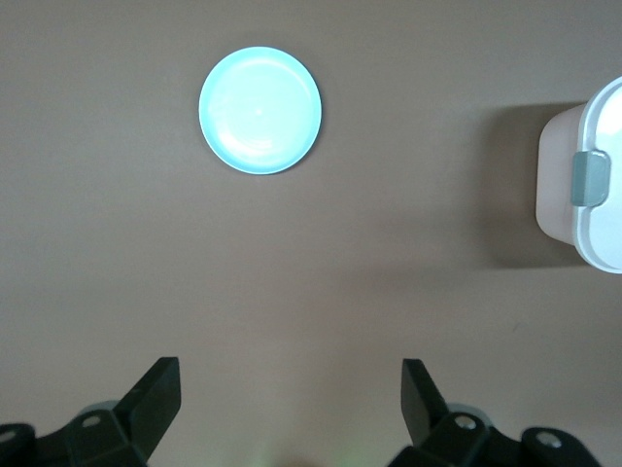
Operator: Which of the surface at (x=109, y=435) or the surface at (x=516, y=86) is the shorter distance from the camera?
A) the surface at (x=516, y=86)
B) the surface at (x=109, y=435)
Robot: B
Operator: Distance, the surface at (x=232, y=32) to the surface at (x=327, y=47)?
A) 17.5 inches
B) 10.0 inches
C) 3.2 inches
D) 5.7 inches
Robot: D
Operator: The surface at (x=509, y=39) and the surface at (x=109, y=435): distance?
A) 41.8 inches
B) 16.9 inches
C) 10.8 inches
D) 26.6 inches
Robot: D
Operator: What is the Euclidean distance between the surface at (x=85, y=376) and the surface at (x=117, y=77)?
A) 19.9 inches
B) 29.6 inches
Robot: A
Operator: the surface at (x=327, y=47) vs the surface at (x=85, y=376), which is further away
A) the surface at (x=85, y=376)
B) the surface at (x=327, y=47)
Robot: A
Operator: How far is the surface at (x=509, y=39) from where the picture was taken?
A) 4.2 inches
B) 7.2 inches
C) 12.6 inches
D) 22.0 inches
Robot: D
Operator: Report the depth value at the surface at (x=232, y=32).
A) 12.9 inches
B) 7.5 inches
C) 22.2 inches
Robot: C
